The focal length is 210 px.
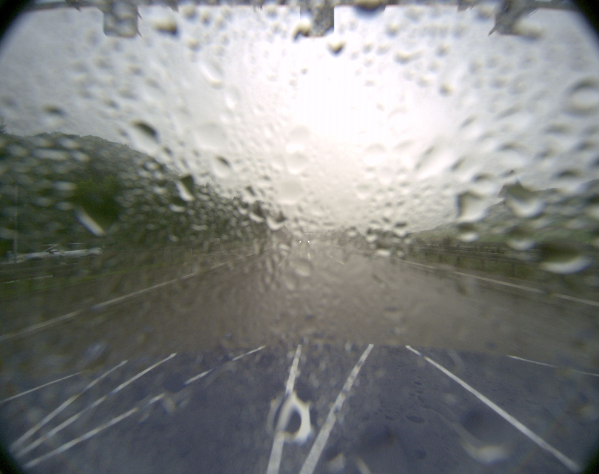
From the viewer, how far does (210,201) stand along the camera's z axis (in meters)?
50.1

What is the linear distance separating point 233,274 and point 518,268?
1080cm

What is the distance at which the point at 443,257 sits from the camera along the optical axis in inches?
417

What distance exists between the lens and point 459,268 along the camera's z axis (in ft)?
32.4

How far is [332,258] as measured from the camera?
15490 millimetres

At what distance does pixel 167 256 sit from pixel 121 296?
8395 millimetres

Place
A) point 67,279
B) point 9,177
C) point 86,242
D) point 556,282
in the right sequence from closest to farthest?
point 556,282 → point 67,279 → point 9,177 → point 86,242

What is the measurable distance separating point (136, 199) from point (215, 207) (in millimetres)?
14357

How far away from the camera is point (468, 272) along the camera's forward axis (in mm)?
9098

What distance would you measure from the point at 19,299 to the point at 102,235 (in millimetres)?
40172

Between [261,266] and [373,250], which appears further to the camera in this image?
[373,250]

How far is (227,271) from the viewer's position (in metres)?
10.9

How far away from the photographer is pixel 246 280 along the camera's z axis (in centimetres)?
861

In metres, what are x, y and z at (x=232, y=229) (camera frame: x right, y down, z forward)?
(-18.01, -2.76, 55.71)

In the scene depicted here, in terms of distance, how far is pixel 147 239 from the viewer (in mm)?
38951

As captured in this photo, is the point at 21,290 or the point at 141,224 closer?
the point at 21,290

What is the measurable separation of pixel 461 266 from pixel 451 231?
46.8 m

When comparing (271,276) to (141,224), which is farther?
(141,224)

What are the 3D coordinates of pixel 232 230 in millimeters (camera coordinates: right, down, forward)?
(-18141, -2418, 55992)

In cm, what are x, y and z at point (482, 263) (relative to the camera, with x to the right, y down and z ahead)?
(765, 102, 885)

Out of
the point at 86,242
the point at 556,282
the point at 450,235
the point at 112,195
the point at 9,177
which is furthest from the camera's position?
the point at 450,235

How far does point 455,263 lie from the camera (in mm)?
10910

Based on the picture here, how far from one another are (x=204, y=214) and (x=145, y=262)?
37314 millimetres
